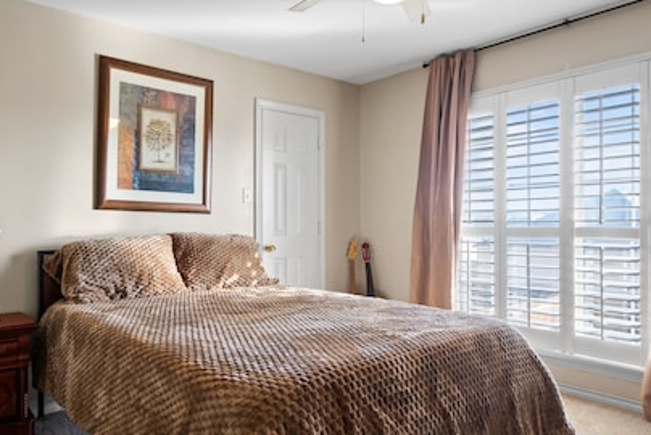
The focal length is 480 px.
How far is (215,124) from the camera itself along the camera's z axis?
368 cm

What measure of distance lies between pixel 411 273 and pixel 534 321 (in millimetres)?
987

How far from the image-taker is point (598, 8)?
3.26 m

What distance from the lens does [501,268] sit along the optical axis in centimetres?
372

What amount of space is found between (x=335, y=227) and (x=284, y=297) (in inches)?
75.8

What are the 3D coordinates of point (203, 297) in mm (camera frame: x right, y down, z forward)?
(-696, 454, 2643)

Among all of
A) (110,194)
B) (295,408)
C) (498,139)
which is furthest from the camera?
(498,139)

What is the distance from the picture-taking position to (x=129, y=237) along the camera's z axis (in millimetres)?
3012

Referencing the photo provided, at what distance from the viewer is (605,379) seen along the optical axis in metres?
3.21

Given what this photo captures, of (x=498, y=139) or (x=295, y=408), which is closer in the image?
(x=295, y=408)

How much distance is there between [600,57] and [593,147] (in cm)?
57

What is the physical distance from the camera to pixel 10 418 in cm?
222

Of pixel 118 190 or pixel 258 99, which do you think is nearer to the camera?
pixel 118 190

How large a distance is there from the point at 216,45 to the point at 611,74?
2677mm

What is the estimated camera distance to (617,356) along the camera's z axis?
317 centimetres

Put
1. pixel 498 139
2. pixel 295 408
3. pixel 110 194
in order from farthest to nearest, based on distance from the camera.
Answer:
pixel 498 139 > pixel 110 194 > pixel 295 408

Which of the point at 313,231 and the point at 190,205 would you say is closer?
the point at 190,205

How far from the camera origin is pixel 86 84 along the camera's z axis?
303cm

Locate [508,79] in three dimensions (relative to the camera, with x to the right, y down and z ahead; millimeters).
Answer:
(1318, -1002, 3727)

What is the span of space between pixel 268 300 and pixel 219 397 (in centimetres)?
134

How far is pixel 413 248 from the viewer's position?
411 centimetres

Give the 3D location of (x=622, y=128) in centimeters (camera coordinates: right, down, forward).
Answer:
(181, -54, 319)

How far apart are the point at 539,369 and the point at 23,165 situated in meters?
2.95
